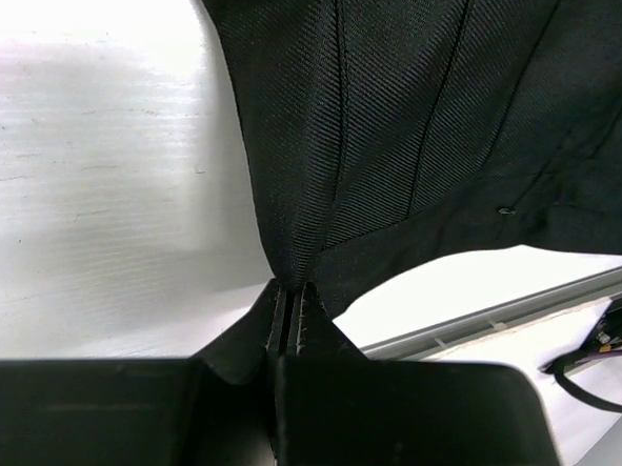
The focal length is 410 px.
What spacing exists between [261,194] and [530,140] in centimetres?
14.0

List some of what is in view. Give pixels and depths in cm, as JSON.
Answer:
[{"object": "clothing", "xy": [422, 124], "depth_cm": 16.3}]

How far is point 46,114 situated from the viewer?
11.9 cm

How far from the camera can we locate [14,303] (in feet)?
0.48

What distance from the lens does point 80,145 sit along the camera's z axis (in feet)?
0.42

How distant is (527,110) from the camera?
0.19 m

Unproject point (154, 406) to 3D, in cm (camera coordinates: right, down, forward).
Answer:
(-1.2, 1.3, 3.1)

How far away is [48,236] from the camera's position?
0.14 m

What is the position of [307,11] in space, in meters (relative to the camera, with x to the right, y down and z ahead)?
(-0.001, -0.063, 0.118)

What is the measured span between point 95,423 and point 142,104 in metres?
0.12

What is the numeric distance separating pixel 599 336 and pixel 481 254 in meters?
0.28

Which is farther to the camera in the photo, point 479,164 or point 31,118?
point 479,164

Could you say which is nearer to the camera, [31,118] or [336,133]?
[31,118]

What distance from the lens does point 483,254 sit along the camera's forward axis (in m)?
0.26

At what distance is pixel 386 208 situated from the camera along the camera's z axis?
0.18 m

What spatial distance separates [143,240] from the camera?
0.507 feet

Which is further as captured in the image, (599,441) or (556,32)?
(599,441)

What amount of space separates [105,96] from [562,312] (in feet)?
1.28
